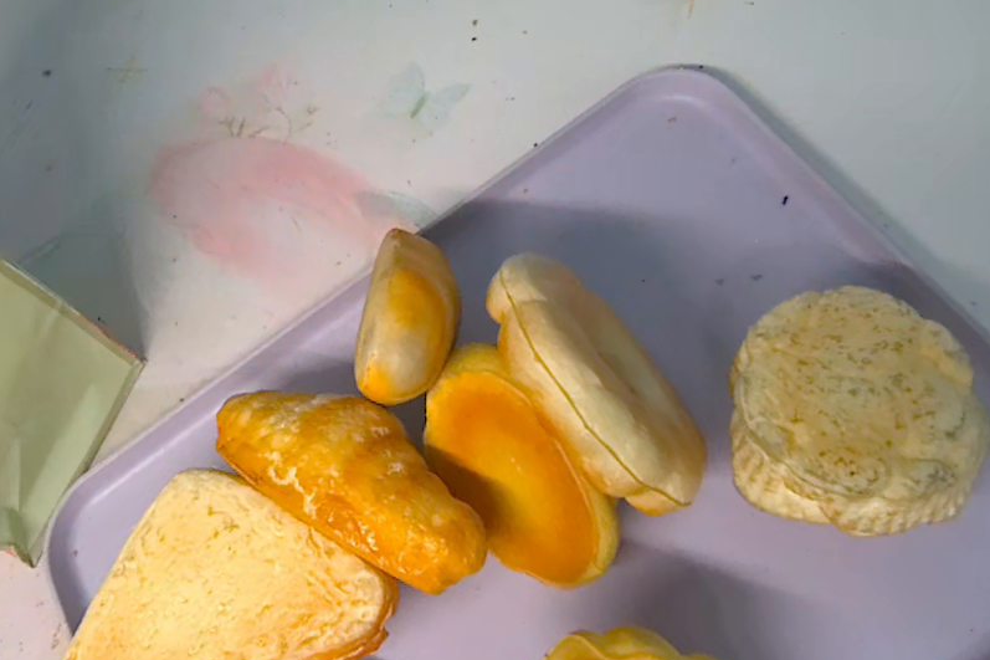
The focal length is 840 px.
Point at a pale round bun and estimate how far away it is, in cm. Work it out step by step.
Location: (570, 356)
Endpoints: (503, 263), (684, 506)
Size in the image = √((684 − 503)² + (506 − 263)²) = 303 px
True size ≈ 10.0 cm
Depth = focal length × true size / size in the image = 840 × 10.0 / 303 = 27.7 cm
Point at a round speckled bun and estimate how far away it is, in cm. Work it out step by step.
Location: (861, 423)
Endpoints: (734, 414), (984, 408)
Size in the image = √((984 − 734)² + (414 − 408)²) = 250 px
True size ≈ 8.2 cm
Depth = focal length × true size / size in the image = 840 × 8.2 / 250 = 27.6 cm
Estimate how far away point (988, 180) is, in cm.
35.8
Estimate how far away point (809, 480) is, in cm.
28.1
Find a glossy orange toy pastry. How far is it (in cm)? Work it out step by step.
Location: (322, 454)
Endpoints: (321, 532), (397, 419)
Size in the image = √((397 − 321)² + (532 − 419)²) = 136 px
True size ≈ 5.0 cm
Depth = focal length × true size / size in the image = 840 × 5.0 / 136 = 30.9 cm
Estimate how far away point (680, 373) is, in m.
0.360
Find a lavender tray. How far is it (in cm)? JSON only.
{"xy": [662, 195], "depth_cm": 39.2}
